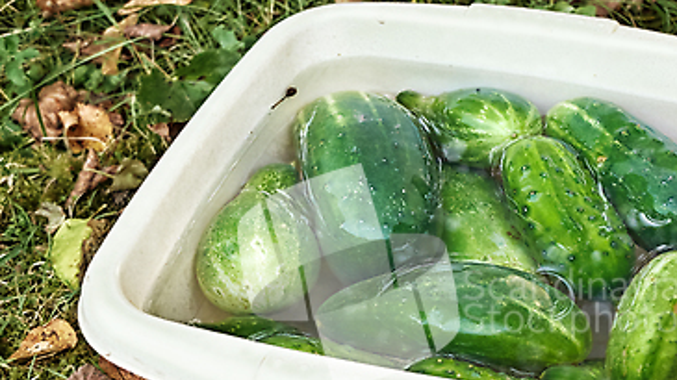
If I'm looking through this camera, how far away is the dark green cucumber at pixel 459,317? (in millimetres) Approximately 608 mm.
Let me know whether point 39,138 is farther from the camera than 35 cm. Yes
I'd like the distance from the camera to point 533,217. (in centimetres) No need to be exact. Maybe 65 cm.
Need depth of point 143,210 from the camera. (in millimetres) Close to 607 mm.
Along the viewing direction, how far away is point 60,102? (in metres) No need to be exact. Close to 0.87 m.
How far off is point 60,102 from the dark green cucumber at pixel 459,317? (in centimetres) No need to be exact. I'd say 42 cm.
